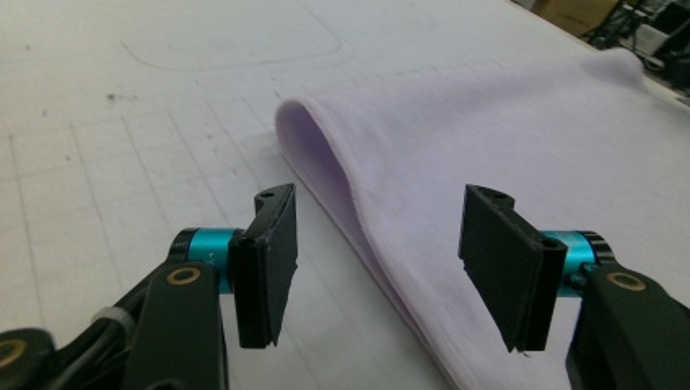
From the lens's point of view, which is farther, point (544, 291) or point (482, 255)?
point (482, 255)

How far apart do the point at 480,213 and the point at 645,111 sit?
0.34m

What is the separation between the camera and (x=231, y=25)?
9.68 inches

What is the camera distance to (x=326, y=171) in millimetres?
163

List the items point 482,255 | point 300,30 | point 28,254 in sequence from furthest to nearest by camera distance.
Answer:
point 300,30
point 28,254
point 482,255

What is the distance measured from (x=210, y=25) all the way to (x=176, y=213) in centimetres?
16.3

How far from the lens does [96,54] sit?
0.19 m

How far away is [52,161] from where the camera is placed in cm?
13.7

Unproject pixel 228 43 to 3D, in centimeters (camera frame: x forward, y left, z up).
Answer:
(22.8, 7.6, 9.9)

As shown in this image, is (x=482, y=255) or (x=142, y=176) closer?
(x=482, y=255)

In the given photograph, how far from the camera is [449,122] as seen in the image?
218mm

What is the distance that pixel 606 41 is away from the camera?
2413mm

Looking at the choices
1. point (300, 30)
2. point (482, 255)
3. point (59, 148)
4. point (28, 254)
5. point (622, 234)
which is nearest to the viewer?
point (482, 255)

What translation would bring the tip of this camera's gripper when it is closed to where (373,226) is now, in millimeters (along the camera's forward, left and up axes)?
(29, -2, -5)

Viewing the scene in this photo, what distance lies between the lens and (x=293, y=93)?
0.682ft

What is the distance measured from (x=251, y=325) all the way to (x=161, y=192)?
9.1 centimetres

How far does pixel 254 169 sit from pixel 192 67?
87 mm

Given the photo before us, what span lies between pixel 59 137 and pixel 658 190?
341 mm

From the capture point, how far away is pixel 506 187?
0.642ft

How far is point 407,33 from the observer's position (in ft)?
1.02

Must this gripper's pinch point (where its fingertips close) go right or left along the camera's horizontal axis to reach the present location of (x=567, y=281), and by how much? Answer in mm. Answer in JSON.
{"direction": "right", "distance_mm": 37}

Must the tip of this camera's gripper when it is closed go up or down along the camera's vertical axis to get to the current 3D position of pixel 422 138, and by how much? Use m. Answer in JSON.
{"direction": "up", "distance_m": 0.039}

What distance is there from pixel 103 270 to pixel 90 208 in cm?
2.8

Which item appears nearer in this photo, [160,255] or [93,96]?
[160,255]

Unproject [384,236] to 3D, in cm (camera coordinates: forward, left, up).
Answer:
(14.4, -1.6, -1.7)

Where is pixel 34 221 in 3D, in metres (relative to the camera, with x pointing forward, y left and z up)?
(0.119, 0.106, -0.009)

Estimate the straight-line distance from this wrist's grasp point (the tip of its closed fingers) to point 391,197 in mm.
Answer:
54
